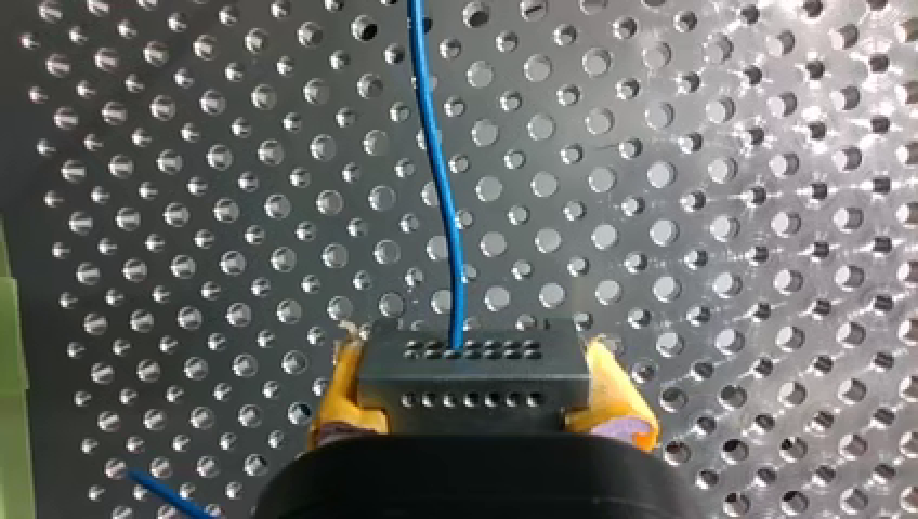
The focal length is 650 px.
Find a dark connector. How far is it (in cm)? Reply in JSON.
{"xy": [477, 377], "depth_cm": 11.6}
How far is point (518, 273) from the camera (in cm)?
24.0
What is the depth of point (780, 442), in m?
0.234
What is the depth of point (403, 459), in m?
0.080
